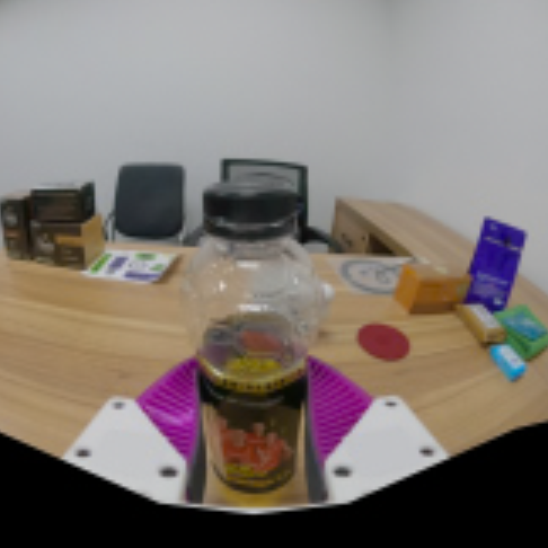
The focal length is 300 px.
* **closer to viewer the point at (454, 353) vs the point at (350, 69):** the point at (454, 353)
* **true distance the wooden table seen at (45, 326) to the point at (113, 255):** 27.9 cm
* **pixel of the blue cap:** no blue cap visible
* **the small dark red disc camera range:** 43.1 cm
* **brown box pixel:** (45, 221)
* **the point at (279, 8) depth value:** 123.8 cm
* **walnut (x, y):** can't see any walnut
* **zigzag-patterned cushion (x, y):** no zigzag-patterned cushion in this image
